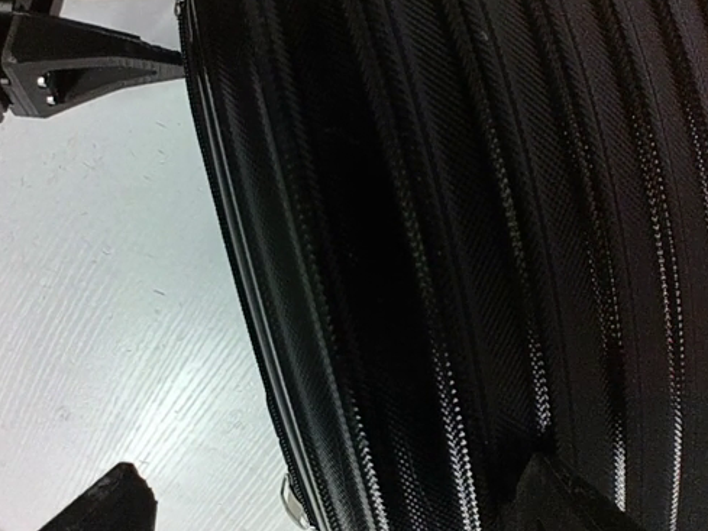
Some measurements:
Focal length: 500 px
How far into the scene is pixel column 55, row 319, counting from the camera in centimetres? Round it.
28

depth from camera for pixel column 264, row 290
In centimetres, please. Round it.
9

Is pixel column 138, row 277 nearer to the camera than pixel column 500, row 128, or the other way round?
pixel column 500, row 128

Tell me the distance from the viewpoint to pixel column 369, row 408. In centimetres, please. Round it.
9

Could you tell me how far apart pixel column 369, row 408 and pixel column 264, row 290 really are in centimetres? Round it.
3

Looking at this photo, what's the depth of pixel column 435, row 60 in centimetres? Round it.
8

